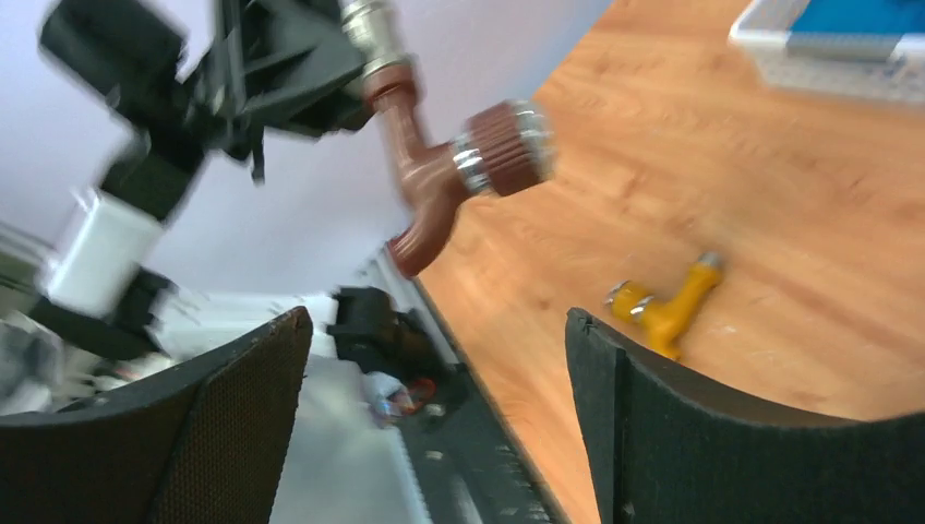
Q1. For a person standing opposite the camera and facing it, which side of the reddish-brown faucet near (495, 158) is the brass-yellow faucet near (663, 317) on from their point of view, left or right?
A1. left

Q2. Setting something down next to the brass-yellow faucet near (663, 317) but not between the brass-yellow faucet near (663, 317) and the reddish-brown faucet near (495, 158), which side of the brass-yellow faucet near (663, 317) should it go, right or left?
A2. right

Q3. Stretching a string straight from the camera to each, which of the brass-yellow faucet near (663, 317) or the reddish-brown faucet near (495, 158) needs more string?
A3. the brass-yellow faucet

